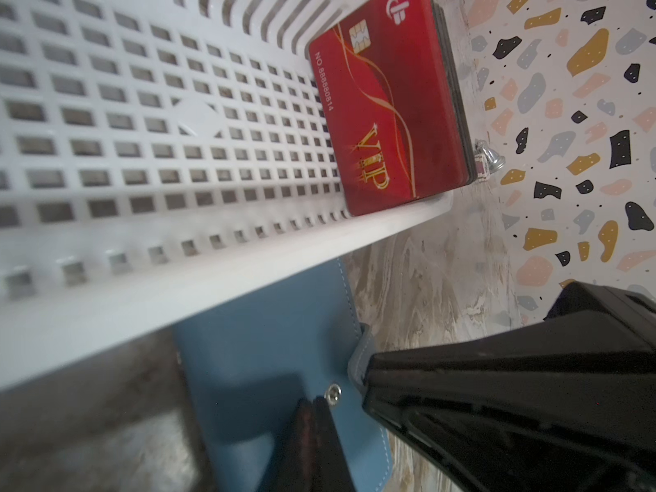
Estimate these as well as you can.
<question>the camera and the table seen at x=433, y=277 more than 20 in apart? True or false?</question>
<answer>false</answer>
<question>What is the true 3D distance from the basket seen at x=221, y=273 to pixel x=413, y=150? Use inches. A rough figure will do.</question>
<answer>approx. 4 in</answer>
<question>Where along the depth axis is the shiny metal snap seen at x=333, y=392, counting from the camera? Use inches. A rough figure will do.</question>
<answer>approx. 4 in</answer>
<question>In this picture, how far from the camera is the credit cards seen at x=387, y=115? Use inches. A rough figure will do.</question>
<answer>approx. 5 in</answer>
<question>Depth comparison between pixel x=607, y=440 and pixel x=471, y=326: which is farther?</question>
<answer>pixel x=471, y=326</answer>
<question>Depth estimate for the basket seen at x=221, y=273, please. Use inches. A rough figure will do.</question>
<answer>approx. 2 in</answer>
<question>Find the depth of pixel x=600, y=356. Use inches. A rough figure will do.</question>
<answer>approx. 3 in</answer>
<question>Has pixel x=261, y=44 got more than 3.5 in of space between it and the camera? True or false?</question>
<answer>true</answer>
